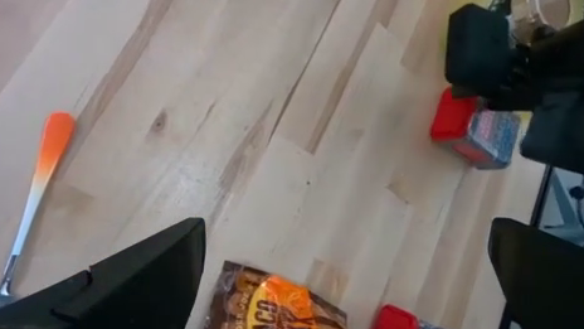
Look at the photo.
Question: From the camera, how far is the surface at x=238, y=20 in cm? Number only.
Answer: 33.9

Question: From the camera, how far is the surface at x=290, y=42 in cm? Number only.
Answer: 36.0

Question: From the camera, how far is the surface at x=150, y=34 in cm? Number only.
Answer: 30.8

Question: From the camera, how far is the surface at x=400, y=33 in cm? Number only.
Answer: 41.9

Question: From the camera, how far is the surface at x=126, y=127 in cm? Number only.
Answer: 30.0

